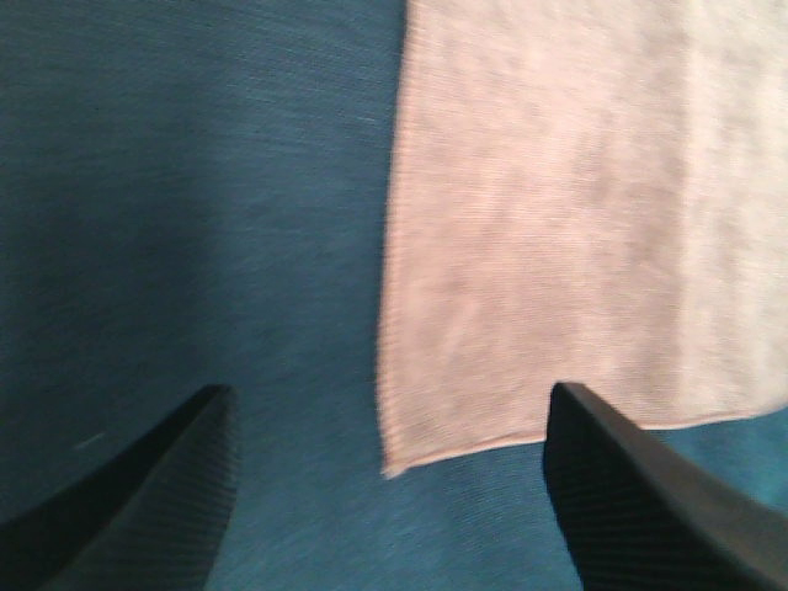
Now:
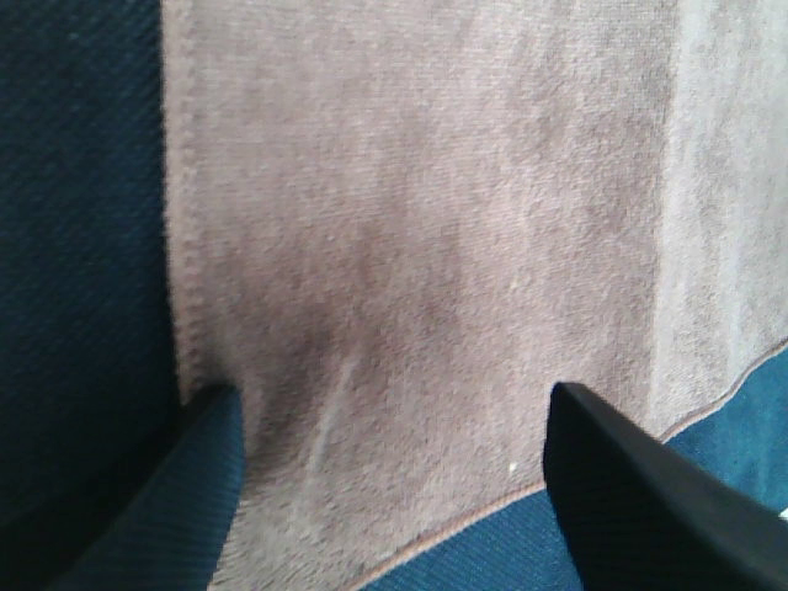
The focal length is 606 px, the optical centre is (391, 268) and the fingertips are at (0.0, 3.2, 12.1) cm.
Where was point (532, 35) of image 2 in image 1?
[591, 134]
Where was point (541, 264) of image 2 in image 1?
[596, 274]
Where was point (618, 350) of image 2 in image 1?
[654, 345]
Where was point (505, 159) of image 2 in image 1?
[570, 202]
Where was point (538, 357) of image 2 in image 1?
[594, 338]
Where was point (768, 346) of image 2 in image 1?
out of view
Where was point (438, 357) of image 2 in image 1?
[525, 318]
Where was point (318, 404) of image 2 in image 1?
[456, 322]
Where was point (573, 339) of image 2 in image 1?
[619, 330]
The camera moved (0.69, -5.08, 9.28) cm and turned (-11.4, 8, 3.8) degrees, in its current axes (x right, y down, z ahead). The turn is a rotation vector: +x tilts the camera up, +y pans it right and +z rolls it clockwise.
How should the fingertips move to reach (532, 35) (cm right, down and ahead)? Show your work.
Match in image 1: (591, 134)
Lens distortion: small
Without the rotation = (591, 134) rotated by (11.4, -8, -3.8) degrees = (497, -4)
Disparity in y = -4 - 35 = -39 px
Pixels from centre = -4 - 268 = -272 px
Depth = (focal length * move down - pixels from centre * move ahead) / disparity = (606 * (-5.08) - (-272) * 9.28) / (-39) = (-3078.48 - (-2524.16)) / (-39) = -554.32 / (-39) = 14.2 cm
Right of the camera = (x - centre x) * depth / focal length = (532 - 391) * 14.2 / 606 = 3.3 cm
Down from the camera = (y - centre y) * depth / focal length = (35 - 268) * 14.2 / 606 = -5.5 cm
From the fingertips = (right, down, depth) - fingertips = (3.3, -5.5, 14.2) - (0.0, 3.2, 12.1) = (3.3, -8.7, 2.1) cm
Would closing now pinch that exact spot? no
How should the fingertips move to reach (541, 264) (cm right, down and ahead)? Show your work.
Match in image 1: (596, 274)
Lens distortion: small
Without the rotation = (596, 274) rotated by (11.4, -8, -3.8) degrees = (504, 143)
Disparity in y = 143 - 264 = -121 px
Pixels from centre = 143 - 268 = -125 px
Depth = (focal length * move down - pixels from centre * move ahead) / disparity = (606 * (-5.08) - (-125) * 9.28) / (-121) = (-3078.48 - (-1160)) / (-121) = -1918.48 / (-121) = 15.9 cm
Right of the camera = (x - centre x) * depth / focal length = (541 - 391) * 15.9 / 606 = 3.9 cm
Down from the camera = (y - centre y) * depth / focal length = (264 - 268) * 15.9 / 606 = -0.1 cm
From the fingertips = (right, down, depth) - fingertips = (3.9, -0.1, 15.9) - (0.0, 3.2, 12.1) = (3.9, -3.3, 3.8) cm
Would closing now pinch that exact spot? no
